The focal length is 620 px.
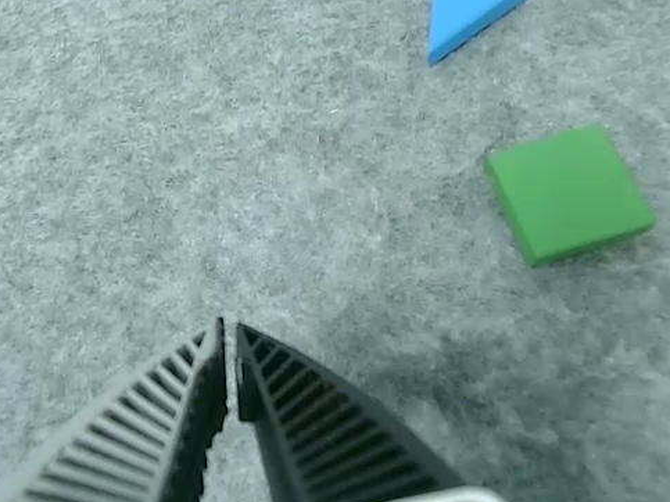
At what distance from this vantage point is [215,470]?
174 millimetres

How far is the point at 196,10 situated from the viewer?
0.260 meters

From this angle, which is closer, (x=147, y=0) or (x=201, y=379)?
(x=201, y=379)

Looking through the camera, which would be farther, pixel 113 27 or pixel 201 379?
pixel 113 27

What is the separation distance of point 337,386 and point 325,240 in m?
0.099

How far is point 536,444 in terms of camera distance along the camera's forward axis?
6.56 inches

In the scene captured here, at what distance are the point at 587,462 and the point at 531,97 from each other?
0.391 feet

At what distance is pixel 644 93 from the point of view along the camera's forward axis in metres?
0.214

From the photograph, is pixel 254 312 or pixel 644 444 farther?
pixel 254 312

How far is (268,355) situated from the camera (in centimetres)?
12.0

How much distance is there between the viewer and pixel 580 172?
0.622 ft

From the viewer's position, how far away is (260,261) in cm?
20.2

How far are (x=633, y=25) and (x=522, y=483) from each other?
0.164m

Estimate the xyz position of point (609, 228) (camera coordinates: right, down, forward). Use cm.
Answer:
(7.7, -0.7, 18.3)

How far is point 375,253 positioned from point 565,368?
0.062 m

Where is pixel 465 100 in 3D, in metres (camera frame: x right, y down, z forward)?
(0.045, -0.053, 0.221)

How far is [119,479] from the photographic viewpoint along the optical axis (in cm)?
8.6

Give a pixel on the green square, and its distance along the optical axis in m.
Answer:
(569,194), 0.187 m
